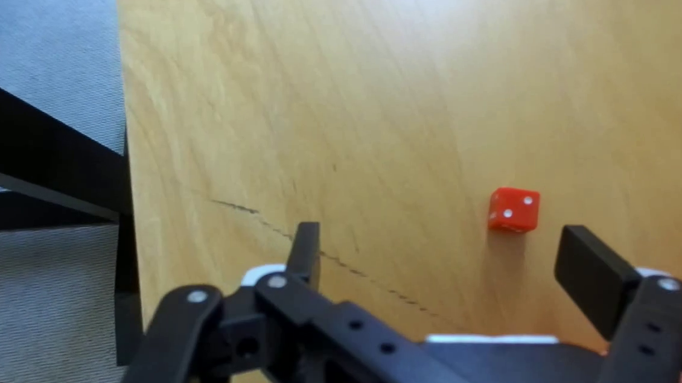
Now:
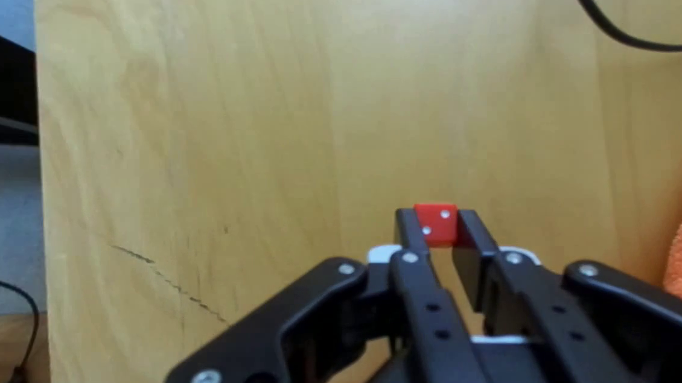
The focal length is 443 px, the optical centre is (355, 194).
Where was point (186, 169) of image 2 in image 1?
[285, 113]
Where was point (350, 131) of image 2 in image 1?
[451, 58]
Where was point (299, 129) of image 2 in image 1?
[398, 61]
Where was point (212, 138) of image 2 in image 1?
[309, 80]
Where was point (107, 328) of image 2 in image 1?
hidden
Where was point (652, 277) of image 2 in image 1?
out of view
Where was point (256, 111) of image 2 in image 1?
[352, 49]
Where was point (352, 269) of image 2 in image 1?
on the gripper
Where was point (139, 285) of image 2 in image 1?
[244, 239]
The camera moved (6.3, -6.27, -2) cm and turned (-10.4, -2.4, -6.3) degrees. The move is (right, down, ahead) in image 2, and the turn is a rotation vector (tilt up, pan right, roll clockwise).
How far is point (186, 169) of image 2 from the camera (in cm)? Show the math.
Match in image 1: (285, 113)
Lens distortion: small
Without the rotation = (285, 113) rotated by (10.4, 2.4, 6.3) degrees = (315, 20)
Shift in y = 20 − 169 = -149 px
Pixels from centre = 20 − 194 = -174 px
Depth = (focal length × move down − pixels from centre × move ahead) / shift = (443 × (-6.27) − (-174) × (-2)) / (-149) = (-2777.61 − 348) / (-149) = -3125.61 / (-149) = 21.0 cm
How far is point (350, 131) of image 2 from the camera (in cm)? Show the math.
Match in image 1: (451, 58)
Lens distortion: small
Without the rotation = (451, 58) rotated by (10.4, 2.4, 6.3) degrees = (499, -24)
Shift in y = -24 − 131 = -155 px
Pixels from centre = -24 − 194 = -218 px
Depth = (focal length × move down − pixels from centre × move ahead) / shift = (443 × (-6.27) − (-218) × (-2)) / (-155) = (-2777.61 − 436) / (-155) = -3213.61 / (-155) = 20.7 cm
